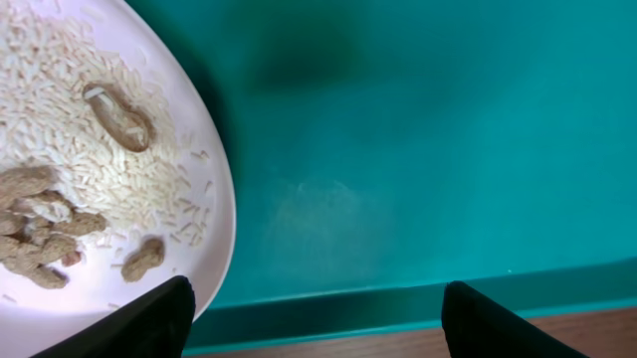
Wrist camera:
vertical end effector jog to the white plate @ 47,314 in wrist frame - down by 0.06 meters
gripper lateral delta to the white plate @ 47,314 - left by 0.14 meters
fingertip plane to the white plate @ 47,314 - 0.05 meters
